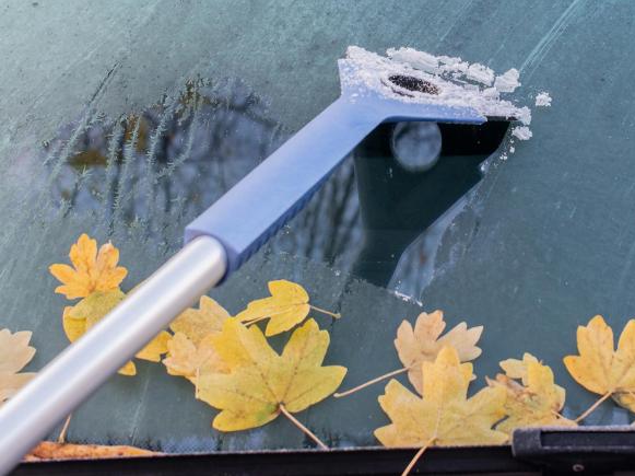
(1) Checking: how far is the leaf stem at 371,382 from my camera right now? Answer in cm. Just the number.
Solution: 61.6
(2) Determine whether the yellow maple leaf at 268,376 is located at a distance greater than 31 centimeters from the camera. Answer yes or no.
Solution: yes
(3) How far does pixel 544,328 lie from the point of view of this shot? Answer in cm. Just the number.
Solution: 63.0
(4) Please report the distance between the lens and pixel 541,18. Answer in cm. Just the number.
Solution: 74.2
